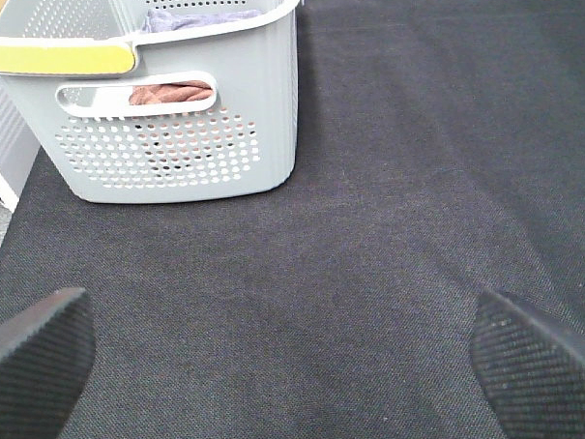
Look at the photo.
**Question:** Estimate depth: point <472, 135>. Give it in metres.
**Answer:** 0.506

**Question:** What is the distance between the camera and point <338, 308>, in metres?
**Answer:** 0.393

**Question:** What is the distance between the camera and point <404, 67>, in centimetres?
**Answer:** 59.0

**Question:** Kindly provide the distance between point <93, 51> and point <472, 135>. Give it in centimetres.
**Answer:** 37.6

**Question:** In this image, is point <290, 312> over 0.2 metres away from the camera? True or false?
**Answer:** True

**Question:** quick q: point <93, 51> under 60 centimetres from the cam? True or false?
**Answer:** True

